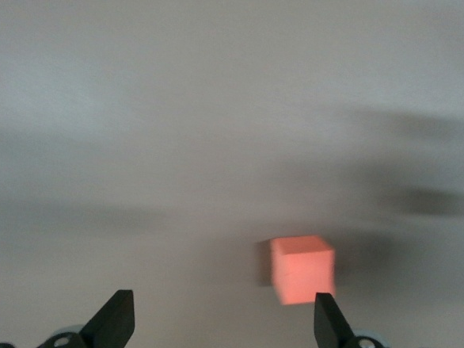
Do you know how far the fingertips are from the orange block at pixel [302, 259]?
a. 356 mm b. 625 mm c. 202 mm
c.
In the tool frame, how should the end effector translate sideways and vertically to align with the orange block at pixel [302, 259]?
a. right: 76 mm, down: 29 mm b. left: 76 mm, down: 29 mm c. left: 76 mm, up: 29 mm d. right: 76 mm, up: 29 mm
a.
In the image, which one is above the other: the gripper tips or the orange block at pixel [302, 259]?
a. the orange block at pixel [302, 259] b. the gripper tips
a.
